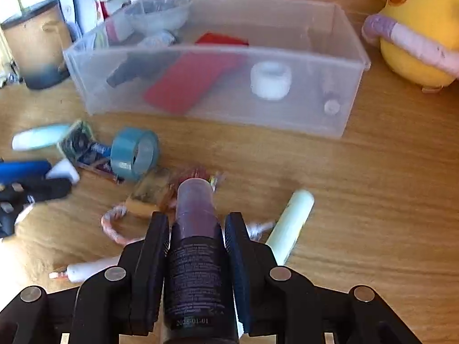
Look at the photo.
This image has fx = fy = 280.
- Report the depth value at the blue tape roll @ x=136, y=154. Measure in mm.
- 190 mm
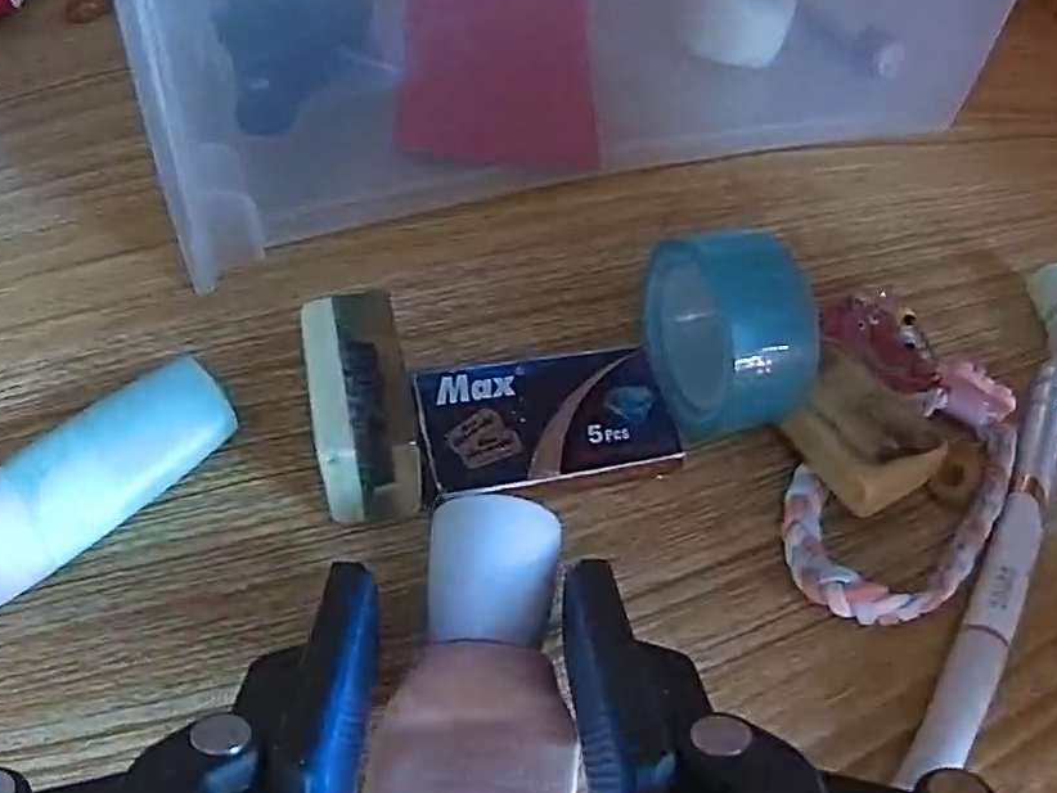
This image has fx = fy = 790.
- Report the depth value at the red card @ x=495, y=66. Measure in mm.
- 156 mm
